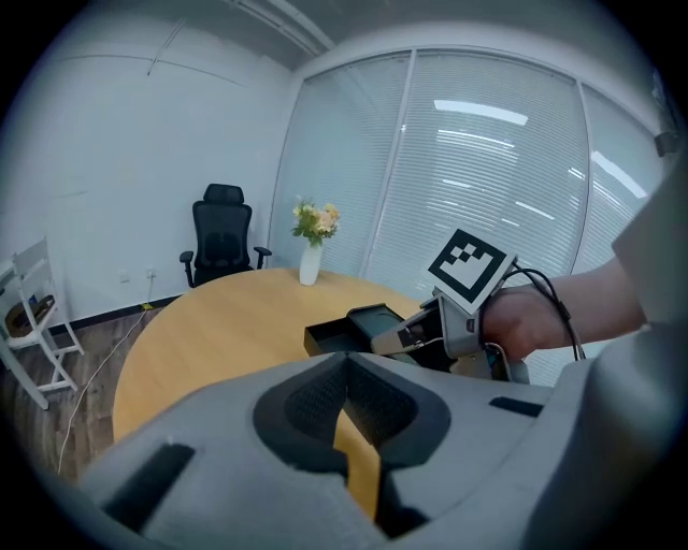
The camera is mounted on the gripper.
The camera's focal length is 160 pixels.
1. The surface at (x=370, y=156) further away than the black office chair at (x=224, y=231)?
No.
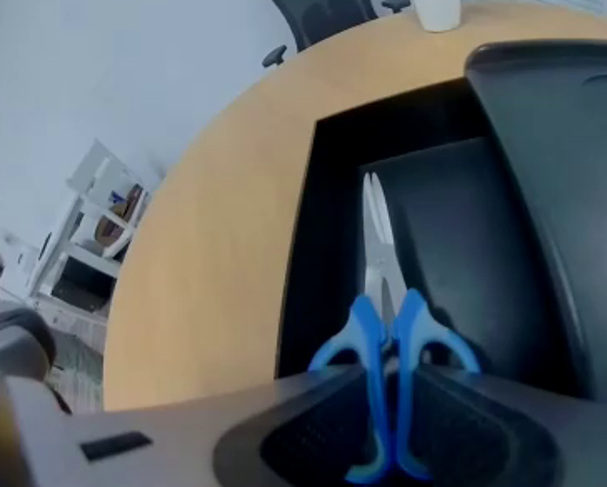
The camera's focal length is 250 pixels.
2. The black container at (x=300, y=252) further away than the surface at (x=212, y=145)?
No.
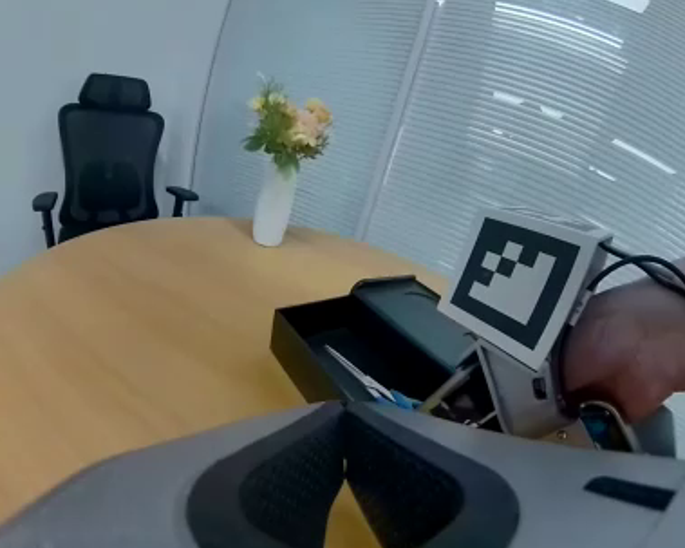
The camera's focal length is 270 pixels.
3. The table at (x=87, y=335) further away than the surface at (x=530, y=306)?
Yes.
